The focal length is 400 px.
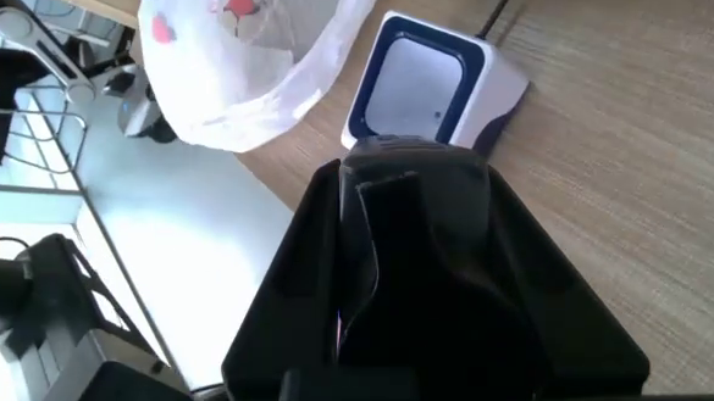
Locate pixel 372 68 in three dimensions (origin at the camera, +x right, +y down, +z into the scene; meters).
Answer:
(0.012, -0.095, 0.284)

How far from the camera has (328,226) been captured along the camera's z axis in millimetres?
97

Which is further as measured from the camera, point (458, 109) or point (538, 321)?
point (458, 109)

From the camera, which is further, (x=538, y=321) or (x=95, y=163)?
(x=95, y=163)

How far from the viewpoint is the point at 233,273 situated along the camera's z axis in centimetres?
159.4

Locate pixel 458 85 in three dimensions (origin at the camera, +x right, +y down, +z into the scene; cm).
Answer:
(6.3, -7.1, 24.1)

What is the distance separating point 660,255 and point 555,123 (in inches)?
3.99

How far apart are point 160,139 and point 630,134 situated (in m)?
1.97

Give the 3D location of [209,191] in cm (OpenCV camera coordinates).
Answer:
(-63.8, -3.9, 175.0)

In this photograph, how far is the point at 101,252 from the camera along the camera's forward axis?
2.27 m

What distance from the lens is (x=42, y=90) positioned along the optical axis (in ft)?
9.03

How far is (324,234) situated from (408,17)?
0.22m

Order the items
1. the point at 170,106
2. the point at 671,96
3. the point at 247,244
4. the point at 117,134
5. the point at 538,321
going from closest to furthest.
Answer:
the point at 538,321
the point at 671,96
the point at 170,106
the point at 247,244
the point at 117,134

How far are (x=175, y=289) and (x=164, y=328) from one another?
0.19 meters

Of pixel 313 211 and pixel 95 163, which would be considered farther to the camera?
pixel 95 163

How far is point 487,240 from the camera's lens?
9.2 centimetres

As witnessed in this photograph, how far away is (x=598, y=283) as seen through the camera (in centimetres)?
23.9

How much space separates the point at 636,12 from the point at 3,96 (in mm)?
2894

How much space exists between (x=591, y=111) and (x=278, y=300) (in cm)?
25.0

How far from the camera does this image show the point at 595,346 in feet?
0.22

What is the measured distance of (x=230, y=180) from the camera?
1.67 meters

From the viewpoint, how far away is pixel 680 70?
22.3 cm

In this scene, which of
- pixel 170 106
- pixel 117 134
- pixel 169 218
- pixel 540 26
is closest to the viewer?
pixel 540 26
